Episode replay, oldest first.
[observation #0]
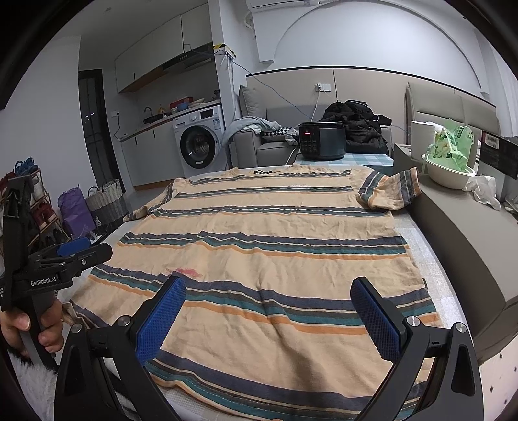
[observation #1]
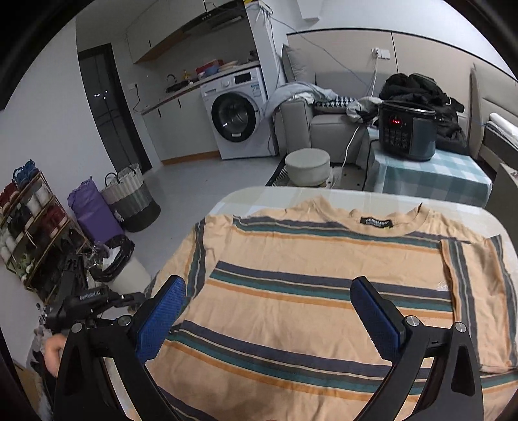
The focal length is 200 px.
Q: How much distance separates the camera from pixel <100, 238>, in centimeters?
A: 117 centimetres
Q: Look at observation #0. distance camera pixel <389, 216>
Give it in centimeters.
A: 31 centimetres
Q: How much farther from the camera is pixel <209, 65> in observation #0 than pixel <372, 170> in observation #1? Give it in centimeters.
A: 121 centimetres
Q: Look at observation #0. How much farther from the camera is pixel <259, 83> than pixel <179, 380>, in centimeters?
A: 192 centimetres
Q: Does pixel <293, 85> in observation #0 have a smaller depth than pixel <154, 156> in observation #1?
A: yes
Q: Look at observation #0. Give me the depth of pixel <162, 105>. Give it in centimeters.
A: 232 centimetres
